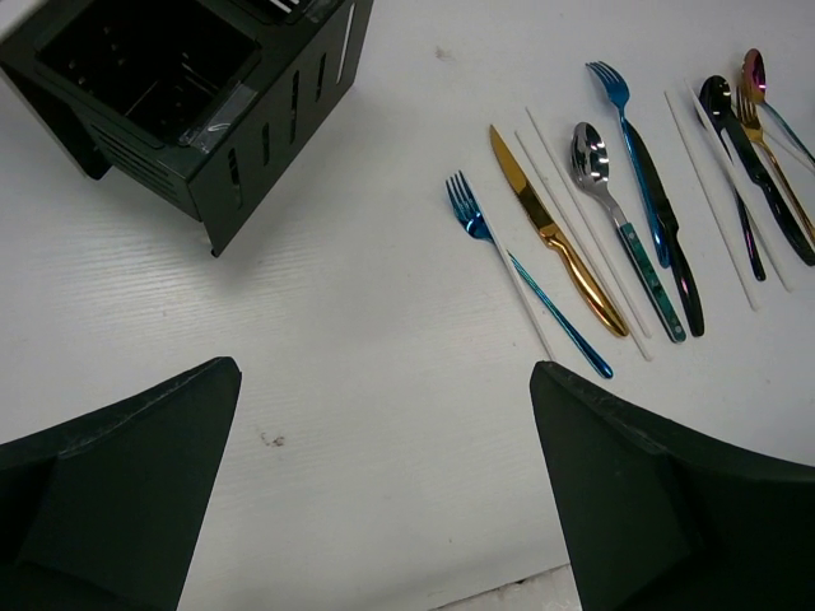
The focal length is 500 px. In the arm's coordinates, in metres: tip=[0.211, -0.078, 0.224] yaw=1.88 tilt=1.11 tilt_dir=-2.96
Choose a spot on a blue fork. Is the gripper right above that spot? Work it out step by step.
Blue fork: at (465, 206)
Spot straight below the gripper: (318, 399)
Error right in the picture ≈ 0.111 m
Error up in the picture ≈ 0.158 m
Picture right, in the arm's axes = (cos(yaw), sin(yaw)) = (cos(1.88), sin(1.88)) = (-0.304, 0.953)
Picture up, in the arm's axes = (-sin(yaw), cos(yaw)) = (-0.953, -0.304)
Move = error right * picture right + error up * picture up = 0.111 * (-0.304, 0.953) + 0.158 * (-0.953, -0.304) = (-0.184, 0.058) m
New position = tip + move = (0.211, -0.078) + (-0.184, 0.058) = (0.027, -0.020) m
Length of the move = sqrt((-0.184)^2 + 0.058^2) = 0.193 m
Lined up (within 0.02 m)? 0.193 >= 0.02, so no
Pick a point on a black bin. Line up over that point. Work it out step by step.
Black bin: at (210, 113)
Spot straight below the gripper: (318, 399)
Error right in the picture ≈ -0.070 m
Error up in the picture ≈ 0.133 m
Picture right, in the arm's axes = (cos(yaw), sin(yaw)) = (cos(1.88), sin(1.88)) = (-0.304, 0.953)
Picture up, in the arm's axes = (-sin(yaw), cos(yaw)) = (-0.953, -0.304)
Move = error right * picture right + error up * picture up = -0.070 * (-0.304, 0.953) + 0.133 * (-0.953, -0.304) = (-0.105, -0.107) m
New position = tip + move = (0.211, -0.078) + (-0.105, -0.107) = (0.106, -0.185) m
Length of the move = sqrt((-0.105)^2 + (-0.107)^2) = 0.150 m
Lined up to begin with (within 0.02 m)? 0.150 >= 0.02, so no
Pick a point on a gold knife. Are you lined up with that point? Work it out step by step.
Gold knife: at (553, 236)
Spot straight below the gripper: (318, 399)
Error right in the picture ≈ 0.191 m
Error up in the picture ≈ 0.141 m
Picture right, in the arm's axes = (cos(yaw), sin(yaw)) = (cos(1.88), sin(1.88)) = (-0.304, 0.953)
Picture up, in the arm's axes = (-sin(yaw), cos(yaw)) = (-0.953, -0.304)
Move = error right * picture right + error up * picture up = 0.191 * (-0.304, 0.953) + 0.141 * (-0.953, -0.304) = (-0.192, 0.139) m
New position = tip + move = (0.211, -0.078) + (-0.192, 0.139) = (0.019, 0.061) m
Length of the move = sqrt((-0.192)^2 + 0.139^2) = 0.237 m
Lined up (within 0.02 m)? 0.237 >= 0.02, so no
